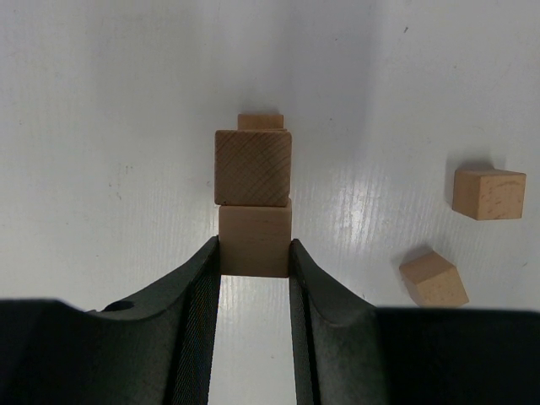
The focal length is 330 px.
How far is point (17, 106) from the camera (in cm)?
22.6
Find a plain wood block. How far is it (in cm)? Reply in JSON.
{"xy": [248, 121], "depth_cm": 21.6}
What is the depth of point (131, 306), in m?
0.074
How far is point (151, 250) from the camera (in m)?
0.247
